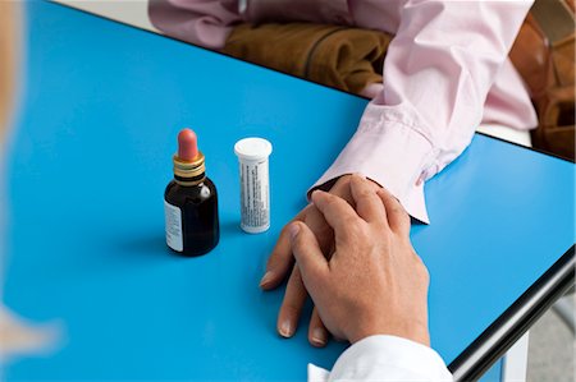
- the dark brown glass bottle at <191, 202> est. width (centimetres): 4.0
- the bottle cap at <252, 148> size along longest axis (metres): 0.029
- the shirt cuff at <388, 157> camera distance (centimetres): 100.1
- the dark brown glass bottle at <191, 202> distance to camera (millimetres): 893
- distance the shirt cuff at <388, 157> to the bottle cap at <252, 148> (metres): 0.132
